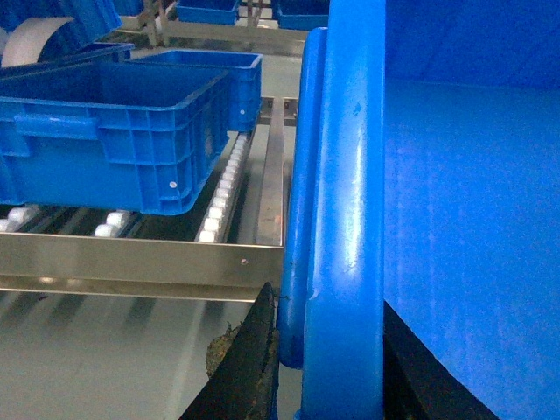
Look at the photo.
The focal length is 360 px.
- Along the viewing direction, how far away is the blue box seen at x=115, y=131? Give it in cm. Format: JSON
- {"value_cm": 48.5}
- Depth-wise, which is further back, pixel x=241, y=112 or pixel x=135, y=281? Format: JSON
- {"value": "pixel x=241, y=112"}
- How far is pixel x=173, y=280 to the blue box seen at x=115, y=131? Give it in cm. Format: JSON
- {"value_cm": 22.2}
